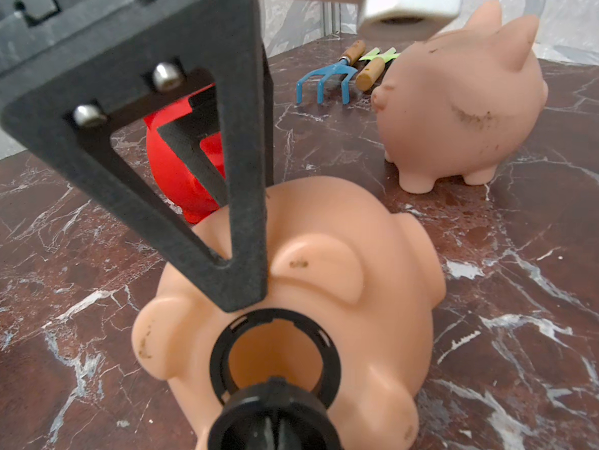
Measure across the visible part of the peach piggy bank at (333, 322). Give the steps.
True size ≈ 10.9 cm
Endpoints: (175, 397), (441, 272)
Size in the image = √((441 - 175)² + (397 - 272)²) = 294 px
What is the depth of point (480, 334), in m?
0.19
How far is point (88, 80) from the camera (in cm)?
7.8
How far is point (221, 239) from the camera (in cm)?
11.9
